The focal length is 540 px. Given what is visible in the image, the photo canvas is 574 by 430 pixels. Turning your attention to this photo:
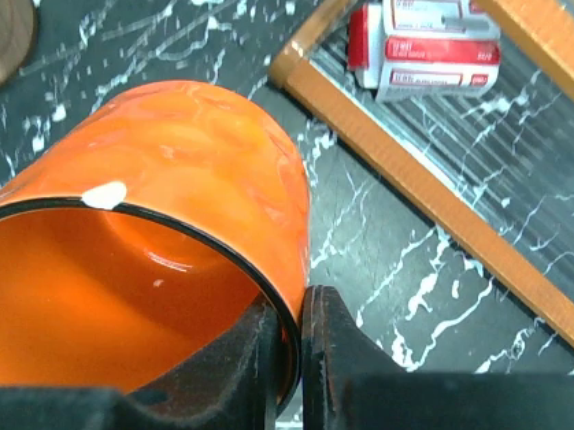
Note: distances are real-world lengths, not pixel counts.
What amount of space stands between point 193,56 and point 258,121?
0.189 m

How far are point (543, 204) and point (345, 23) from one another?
17.8cm

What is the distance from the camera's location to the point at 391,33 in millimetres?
307

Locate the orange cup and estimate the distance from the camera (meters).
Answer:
[160, 163], 0.126 meters

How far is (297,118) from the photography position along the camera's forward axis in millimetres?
342

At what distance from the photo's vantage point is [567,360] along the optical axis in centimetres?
36.0

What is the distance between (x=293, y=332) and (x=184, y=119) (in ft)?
0.209

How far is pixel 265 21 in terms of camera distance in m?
0.339

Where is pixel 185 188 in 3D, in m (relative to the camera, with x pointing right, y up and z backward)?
(-0.022, 0.006, -0.121)

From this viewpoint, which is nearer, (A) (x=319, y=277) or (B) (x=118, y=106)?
(B) (x=118, y=106)

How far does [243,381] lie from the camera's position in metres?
0.080

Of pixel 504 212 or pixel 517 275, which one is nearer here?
pixel 517 275

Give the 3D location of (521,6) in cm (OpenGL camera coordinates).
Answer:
(8.3, 7.4, -18.7)

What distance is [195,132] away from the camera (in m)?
0.143

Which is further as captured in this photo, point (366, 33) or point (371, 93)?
point (371, 93)

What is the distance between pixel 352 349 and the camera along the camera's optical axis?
0.308ft

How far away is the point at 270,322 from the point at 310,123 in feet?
0.797

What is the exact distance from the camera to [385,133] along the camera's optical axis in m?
0.323
